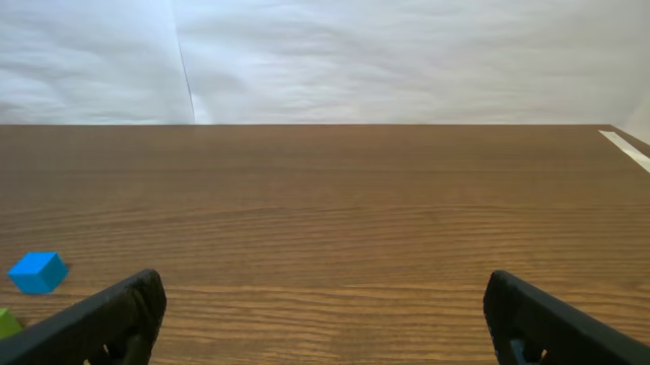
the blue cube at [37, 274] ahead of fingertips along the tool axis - 142 mm
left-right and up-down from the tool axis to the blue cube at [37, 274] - Left 256 mm, down 133 mm
